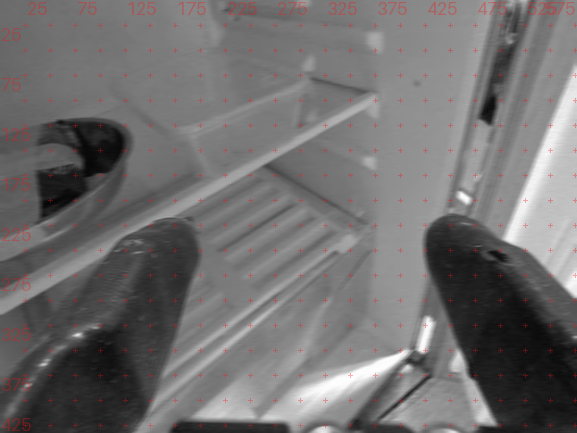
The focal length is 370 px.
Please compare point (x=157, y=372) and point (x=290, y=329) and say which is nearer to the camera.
point (x=157, y=372)

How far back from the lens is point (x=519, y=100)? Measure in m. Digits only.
0.267

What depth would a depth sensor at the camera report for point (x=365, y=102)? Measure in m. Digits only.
0.342

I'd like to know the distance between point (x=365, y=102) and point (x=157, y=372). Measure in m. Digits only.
0.314

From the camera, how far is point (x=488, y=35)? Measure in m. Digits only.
0.257

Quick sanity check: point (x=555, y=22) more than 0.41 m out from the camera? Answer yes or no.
no

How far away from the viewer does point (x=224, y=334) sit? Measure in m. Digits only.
0.377

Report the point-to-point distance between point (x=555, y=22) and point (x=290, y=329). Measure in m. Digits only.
0.394

